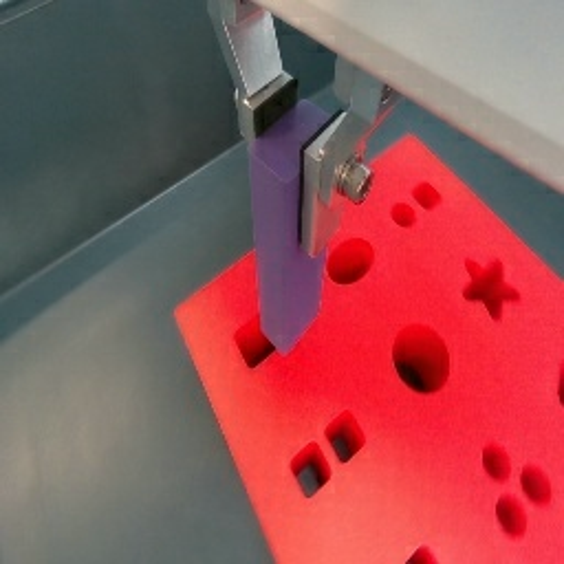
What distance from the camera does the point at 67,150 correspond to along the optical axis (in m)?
0.293

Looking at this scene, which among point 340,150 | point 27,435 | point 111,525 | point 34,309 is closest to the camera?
point 340,150

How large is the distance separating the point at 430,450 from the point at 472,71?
0.173 metres

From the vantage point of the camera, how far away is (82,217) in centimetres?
32.4

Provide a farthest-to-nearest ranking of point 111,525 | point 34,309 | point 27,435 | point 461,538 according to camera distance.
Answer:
point 34,309 > point 27,435 > point 111,525 > point 461,538

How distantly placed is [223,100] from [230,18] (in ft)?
0.835

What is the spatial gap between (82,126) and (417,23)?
0.304m

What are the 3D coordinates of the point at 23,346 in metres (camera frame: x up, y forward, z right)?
(-0.042, 0.291, -0.216)

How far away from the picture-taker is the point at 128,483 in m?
0.242

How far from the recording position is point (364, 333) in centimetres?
22.4

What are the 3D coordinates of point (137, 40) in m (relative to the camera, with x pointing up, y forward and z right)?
(0.152, 0.286, -0.116)

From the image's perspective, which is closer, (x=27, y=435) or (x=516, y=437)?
(x=516, y=437)

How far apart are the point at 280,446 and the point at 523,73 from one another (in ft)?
0.580

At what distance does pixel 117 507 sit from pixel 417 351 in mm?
223

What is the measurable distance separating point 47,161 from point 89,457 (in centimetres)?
18.6

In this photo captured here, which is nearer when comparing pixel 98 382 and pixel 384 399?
pixel 384 399

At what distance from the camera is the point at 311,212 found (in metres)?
0.130

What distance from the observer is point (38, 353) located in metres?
0.288

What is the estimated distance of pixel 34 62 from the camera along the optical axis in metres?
0.256

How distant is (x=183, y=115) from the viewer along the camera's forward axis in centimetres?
33.5

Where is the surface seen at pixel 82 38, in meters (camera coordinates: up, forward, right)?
(0.143, 0.266, -0.151)

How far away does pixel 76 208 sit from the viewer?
0.317 metres
